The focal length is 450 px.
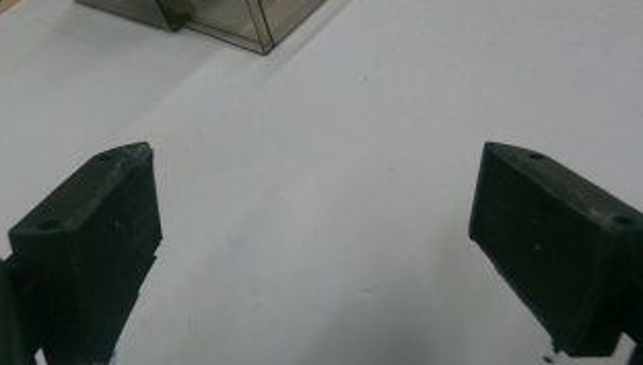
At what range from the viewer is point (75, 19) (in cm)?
30.6

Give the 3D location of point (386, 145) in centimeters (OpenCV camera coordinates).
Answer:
(2.4, -1.4, 17.1)

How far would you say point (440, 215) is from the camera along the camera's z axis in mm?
147

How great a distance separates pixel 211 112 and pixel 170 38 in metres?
0.081

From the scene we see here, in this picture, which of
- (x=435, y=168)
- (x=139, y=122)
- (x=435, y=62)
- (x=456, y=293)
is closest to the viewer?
(x=456, y=293)

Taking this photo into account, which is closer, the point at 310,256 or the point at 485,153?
the point at 485,153

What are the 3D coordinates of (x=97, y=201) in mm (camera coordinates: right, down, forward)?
(-40, 3, 78)

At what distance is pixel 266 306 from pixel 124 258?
0.202 feet

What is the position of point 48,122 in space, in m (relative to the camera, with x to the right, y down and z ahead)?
(-0.147, -0.032, 0.231)

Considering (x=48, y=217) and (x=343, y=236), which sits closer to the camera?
(x=48, y=217)

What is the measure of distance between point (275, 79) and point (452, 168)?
9.6 centimetres

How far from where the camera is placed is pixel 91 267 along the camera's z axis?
7.4 centimetres

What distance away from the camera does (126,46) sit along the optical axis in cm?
26.4

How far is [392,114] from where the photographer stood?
7.08 inches

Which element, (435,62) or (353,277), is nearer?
(353,277)

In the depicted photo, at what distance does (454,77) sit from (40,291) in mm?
164

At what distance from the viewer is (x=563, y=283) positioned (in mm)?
82

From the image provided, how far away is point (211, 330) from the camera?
138 millimetres

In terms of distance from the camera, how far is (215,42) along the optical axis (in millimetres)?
244

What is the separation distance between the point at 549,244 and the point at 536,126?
8.8 centimetres

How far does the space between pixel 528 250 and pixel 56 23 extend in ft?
1.115

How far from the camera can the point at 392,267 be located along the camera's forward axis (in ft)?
0.457

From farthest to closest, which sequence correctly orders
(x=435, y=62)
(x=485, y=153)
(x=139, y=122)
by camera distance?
(x=139, y=122) → (x=435, y=62) → (x=485, y=153)
